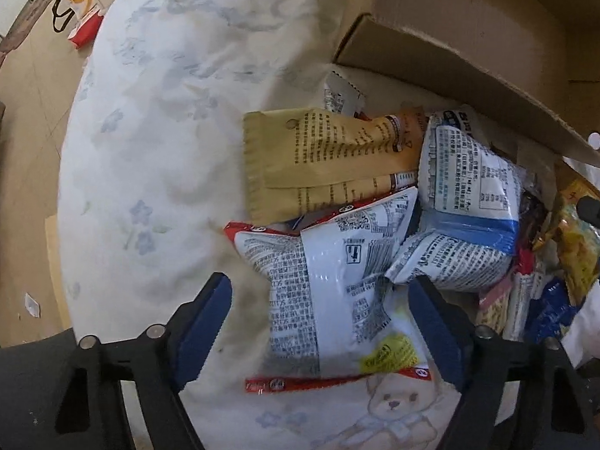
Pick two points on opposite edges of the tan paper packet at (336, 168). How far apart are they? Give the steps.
Actual size ≈ 4.4 cm
Edge pixels: (333, 113), (339, 204)
Size in the image = √((339 - 333)² + (204 - 113)²) = 91 px
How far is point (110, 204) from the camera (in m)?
0.13
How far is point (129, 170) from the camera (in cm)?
13.6
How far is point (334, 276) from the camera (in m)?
0.10
